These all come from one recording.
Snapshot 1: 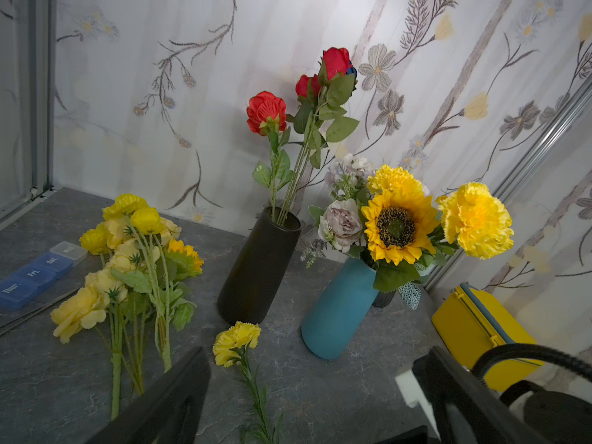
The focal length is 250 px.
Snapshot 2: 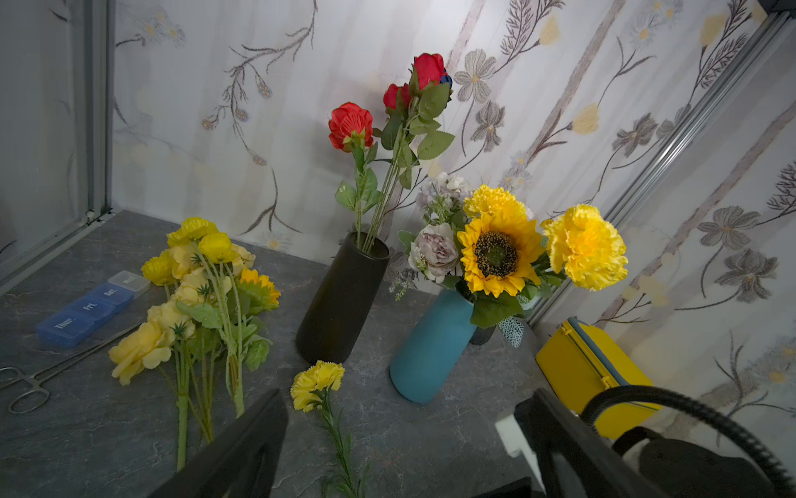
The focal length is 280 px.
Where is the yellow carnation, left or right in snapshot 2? right
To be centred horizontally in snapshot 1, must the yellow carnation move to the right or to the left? left
